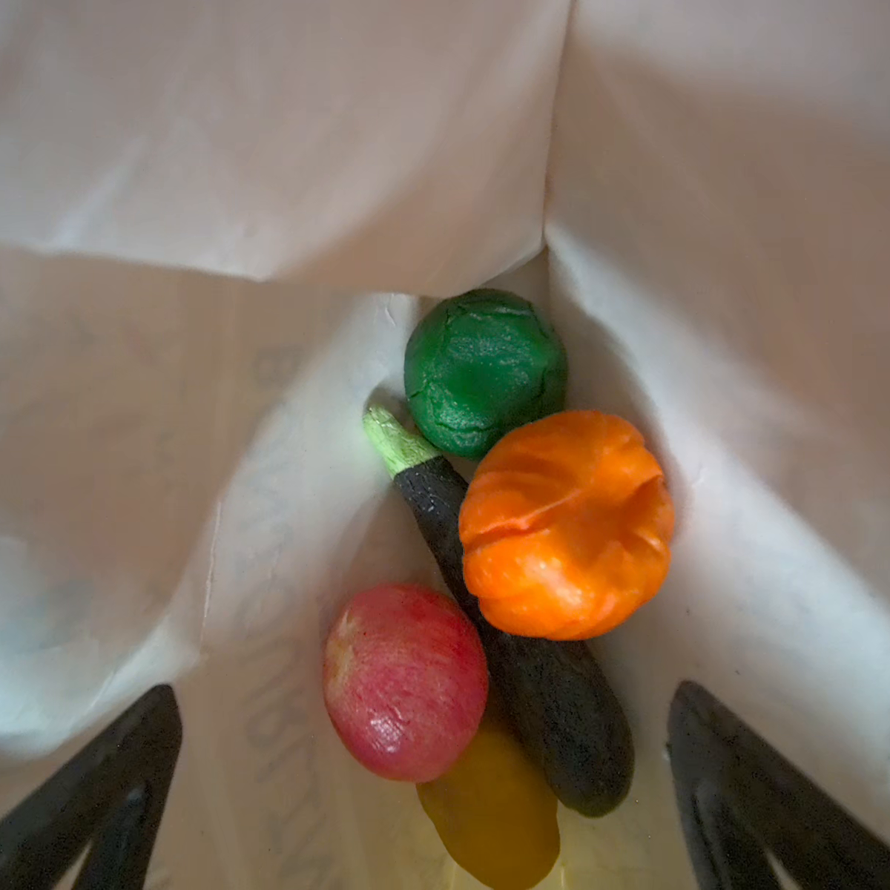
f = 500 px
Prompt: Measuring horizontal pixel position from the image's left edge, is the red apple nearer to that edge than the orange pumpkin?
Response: yes

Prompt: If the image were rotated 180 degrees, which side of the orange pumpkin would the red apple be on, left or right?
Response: right

